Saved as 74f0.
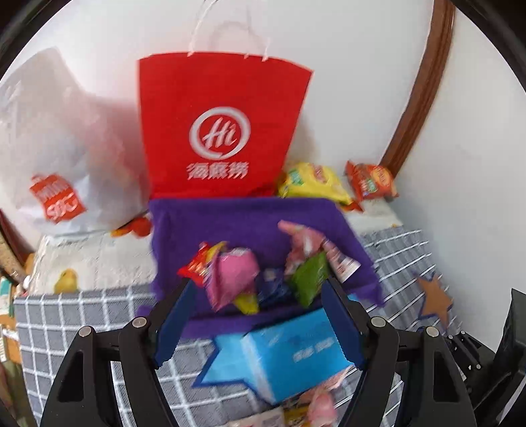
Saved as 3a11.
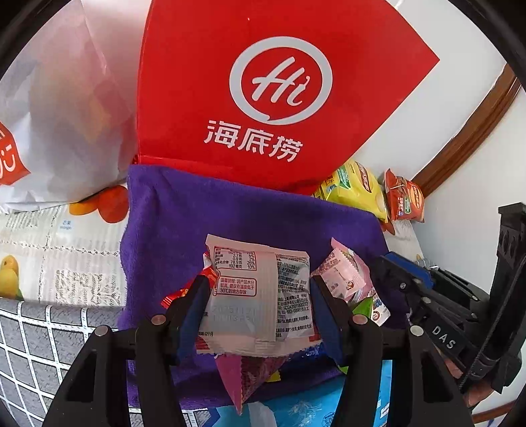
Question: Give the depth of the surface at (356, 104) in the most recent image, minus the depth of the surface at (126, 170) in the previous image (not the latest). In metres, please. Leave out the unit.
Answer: -0.115

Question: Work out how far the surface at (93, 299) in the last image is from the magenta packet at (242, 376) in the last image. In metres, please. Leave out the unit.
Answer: 0.146

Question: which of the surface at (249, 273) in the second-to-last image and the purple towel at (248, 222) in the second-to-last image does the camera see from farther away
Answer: purple towel at (248, 222) in the second-to-last image

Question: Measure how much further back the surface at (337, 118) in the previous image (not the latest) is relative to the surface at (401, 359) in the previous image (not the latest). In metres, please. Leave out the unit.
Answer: 0.404

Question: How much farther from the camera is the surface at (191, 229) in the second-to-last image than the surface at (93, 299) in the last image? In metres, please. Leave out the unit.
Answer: 0.196

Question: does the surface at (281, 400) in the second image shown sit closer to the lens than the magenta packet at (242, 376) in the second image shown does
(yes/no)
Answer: no

